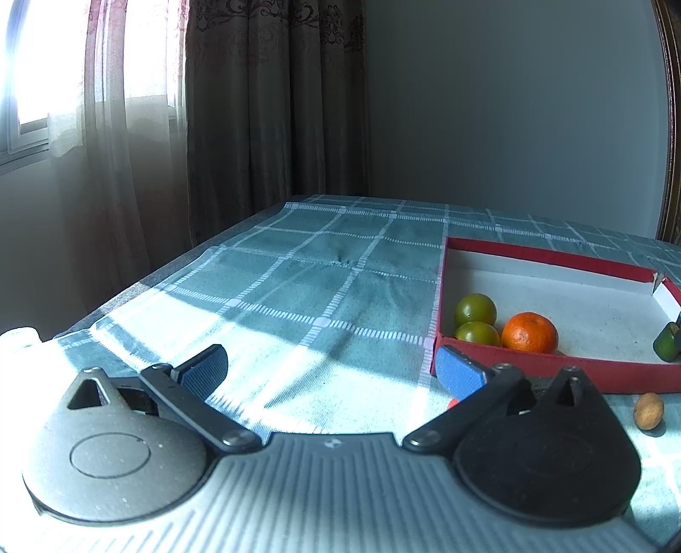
depth at the tablecloth at (298, 298) (centimetres) ... 29.7
closer: pixel (550, 196) or the sheer curtain ... sheer curtain
